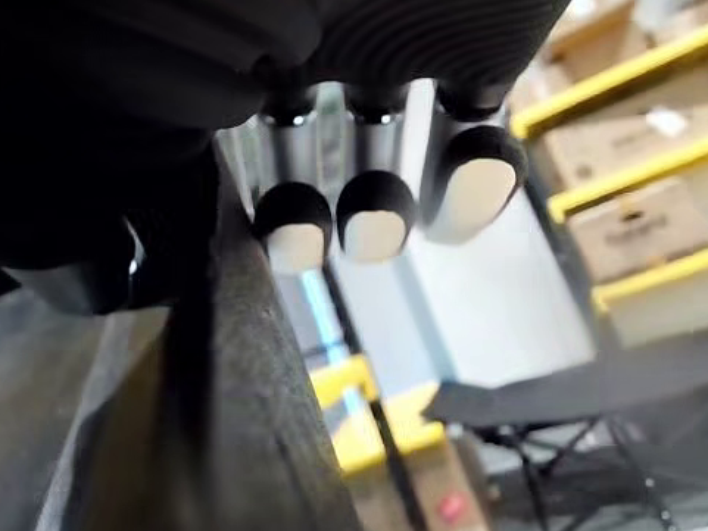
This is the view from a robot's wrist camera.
the point at (255, 327) depth (from camera): 9 cm
the point at (367, 171) camera range: 12 cm
measured distance the point at (379, 225) to the point at (280, 381): 5 cm
camera-to-point at (261, 487) distance: 7 cm
3D dist the point at (249, 358) to the point at (255, 327): 1 cm
the point at (249, 358) z distance from camera: 8 cm
the point at (212, 336) z-depth: 8 cm
